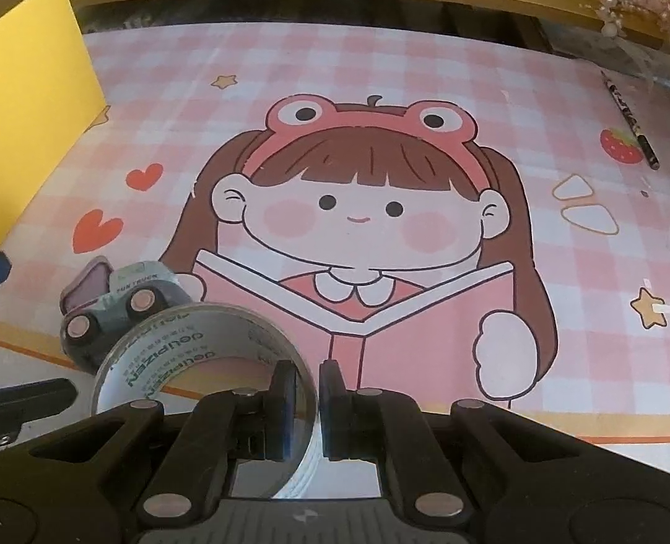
sensor-to-black pen at pixel (627,114) distance	0.303m
the toy car at pixel (119,307) / the black pen at pixel (627,114) distance	0.376m
nearer the camera, the toy car at pixel (119,307) or the spot at pixel (386,382)	The toy car at pixel (119,307)
the tape roll at pixel (181,351) depth value	0.168m
